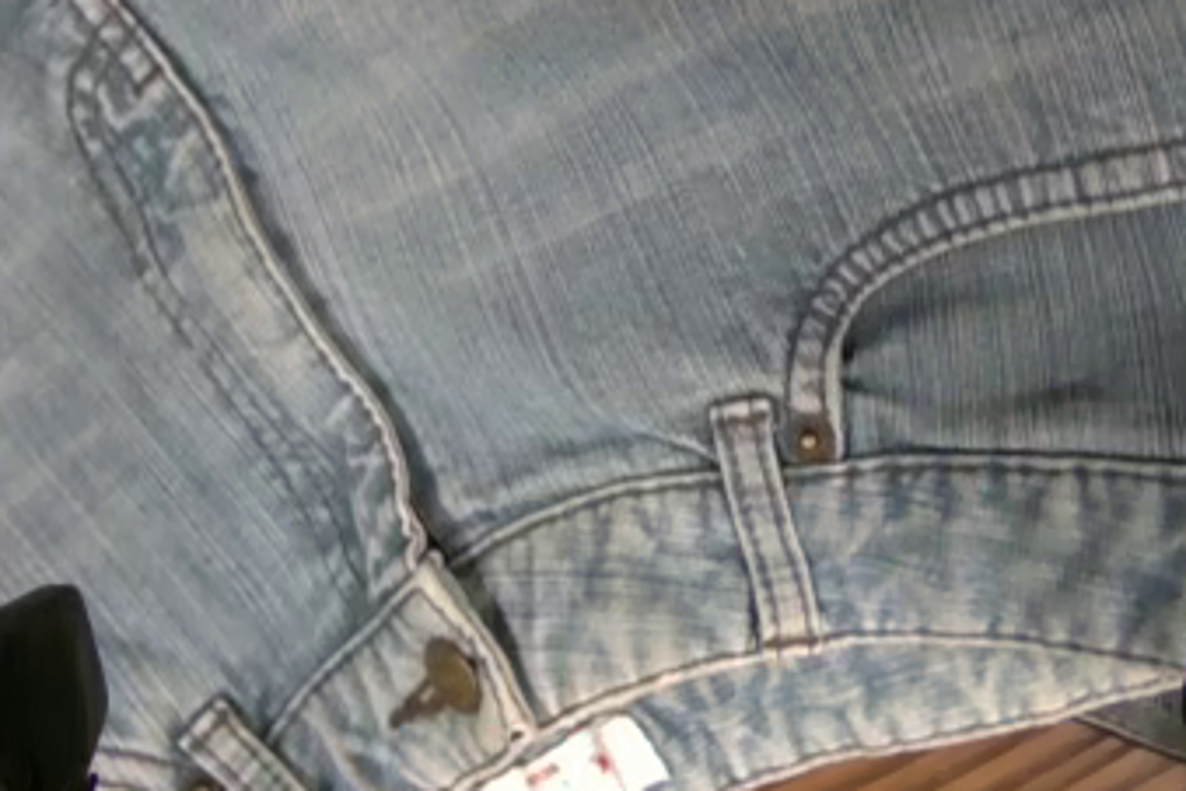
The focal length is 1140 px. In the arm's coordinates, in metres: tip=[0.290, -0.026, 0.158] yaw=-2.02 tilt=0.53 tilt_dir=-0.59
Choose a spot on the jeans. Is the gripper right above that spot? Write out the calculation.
Jeans: pixel (456, 152)
Going straight down, the gripper lands at: (613, 457)
Offset right in the picture ~ -0.035 m
Offset up in the picture ~ 0.066 m
Picture right, in the arm's axes = (cos(yaw), sin(yaw)) = (cos(-2.02), sin(-2.02)) = (-0.434, -0.901)
Picture up, in the arm's axes = (-sin(yaw), cos(yaw)) = (0.901, -0.434)
Move = offset right * picture right + offset up * picture up = -0.035 * (-0.434, -0.901) + 0.066 * (0.901, -0.434) = (0.075, 0.003) m
Target = tip + move = (0.290, -0.026) + (0.075, 0.003) = (0.365, -0.023) m
Distance to move = sqrt(0.075**2 + 0.003**2) = 0.075 m
Lined up (within 0.02 m)? 0.075 >= 0.02, so no
